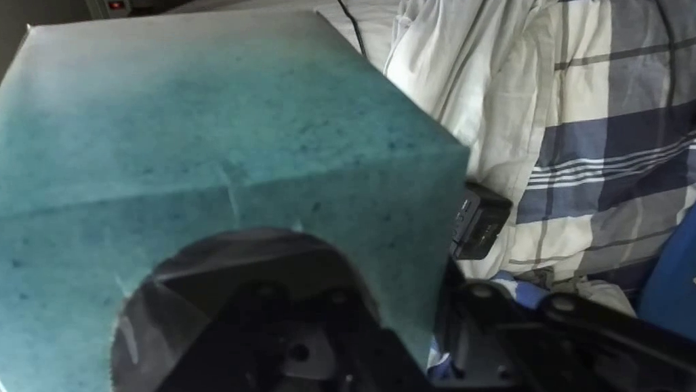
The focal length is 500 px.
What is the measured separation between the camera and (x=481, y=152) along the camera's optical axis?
2.131 ft

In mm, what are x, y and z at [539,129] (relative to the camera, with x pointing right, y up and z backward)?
(247, 85, -655)

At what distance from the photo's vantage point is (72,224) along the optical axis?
90 mm

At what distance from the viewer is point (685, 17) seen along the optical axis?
64.9 cm

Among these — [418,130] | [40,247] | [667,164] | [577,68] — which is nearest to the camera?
[40,247]

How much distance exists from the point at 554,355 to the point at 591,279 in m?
0.825

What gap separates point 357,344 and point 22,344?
70 mm

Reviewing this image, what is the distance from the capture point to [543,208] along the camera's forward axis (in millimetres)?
713

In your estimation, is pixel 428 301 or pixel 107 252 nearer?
pixel 107 252

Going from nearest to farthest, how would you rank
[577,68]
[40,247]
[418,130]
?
[40,247] < [418,130] < [577,68]

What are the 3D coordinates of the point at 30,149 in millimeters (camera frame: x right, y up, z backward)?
(-67, 10, -103)

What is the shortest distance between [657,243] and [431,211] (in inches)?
32.75

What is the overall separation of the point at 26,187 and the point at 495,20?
592 mm

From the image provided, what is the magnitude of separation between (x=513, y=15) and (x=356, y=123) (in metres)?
0.564

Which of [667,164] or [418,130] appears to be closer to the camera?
[418,130]

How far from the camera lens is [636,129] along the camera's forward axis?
682 millimetres

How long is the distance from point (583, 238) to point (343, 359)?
0.741 metres

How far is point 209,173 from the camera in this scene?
0.323ft

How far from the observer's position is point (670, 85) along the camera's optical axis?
0.663 metres

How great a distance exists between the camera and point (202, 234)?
10.0cm

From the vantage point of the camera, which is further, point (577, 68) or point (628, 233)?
point (628, 233)

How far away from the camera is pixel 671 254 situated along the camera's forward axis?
31.86 inches

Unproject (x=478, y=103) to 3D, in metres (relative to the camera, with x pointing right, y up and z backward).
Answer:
(0.154, 0.110, -0.602)
